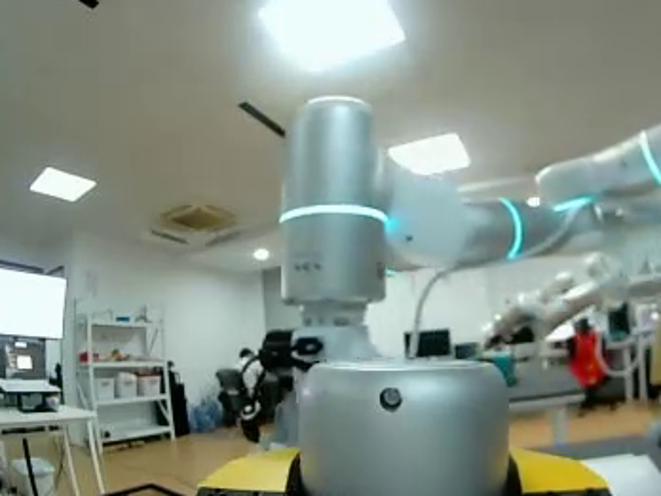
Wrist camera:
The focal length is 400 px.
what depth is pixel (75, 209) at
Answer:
Approximately 3.89 m.
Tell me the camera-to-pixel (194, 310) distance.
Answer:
Approximately 5.43 m.
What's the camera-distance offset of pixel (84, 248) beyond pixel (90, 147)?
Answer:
Approximately 1.58 m.
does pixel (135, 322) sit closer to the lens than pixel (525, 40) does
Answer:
No.
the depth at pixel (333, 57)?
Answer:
Approximately 2.09 m.
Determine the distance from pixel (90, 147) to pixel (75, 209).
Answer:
Approximately 1.43 m.
